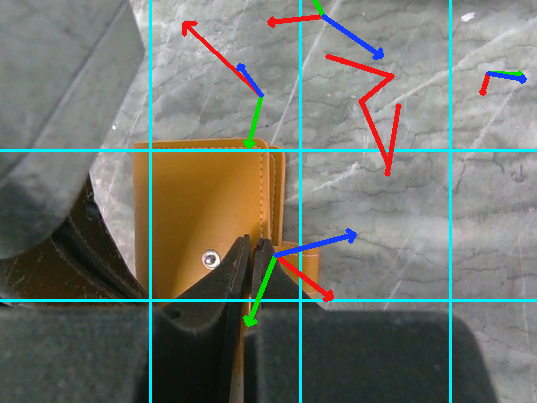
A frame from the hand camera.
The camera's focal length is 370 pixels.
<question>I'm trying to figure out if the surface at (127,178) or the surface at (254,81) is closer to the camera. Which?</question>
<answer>surface at (254,81)</answer>
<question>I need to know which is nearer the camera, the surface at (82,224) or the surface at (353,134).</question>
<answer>surface at (82,224)</answer>
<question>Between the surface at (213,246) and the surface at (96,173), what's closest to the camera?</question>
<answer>surface at (213,246)</answer>
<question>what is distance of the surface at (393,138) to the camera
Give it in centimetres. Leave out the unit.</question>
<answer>14.4</answer>
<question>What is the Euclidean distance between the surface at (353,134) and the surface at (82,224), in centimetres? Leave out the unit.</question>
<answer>10.7</answer>
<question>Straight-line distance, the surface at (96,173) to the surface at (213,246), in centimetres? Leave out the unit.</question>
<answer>9.4</answer>
